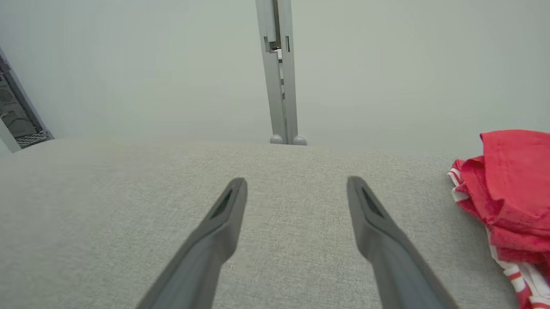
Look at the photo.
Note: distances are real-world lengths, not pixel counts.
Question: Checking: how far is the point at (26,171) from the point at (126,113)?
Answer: roughly 19.3 inches

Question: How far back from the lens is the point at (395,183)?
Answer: roughly 11.9 inches

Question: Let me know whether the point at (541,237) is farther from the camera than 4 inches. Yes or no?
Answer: yes

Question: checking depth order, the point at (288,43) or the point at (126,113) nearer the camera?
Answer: the point at (288,43)

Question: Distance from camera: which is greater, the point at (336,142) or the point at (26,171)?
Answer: the point at (336,142)

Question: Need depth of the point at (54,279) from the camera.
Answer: roughly 9.1 inches

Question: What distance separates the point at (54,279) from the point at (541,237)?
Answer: roughly 15.7 inches

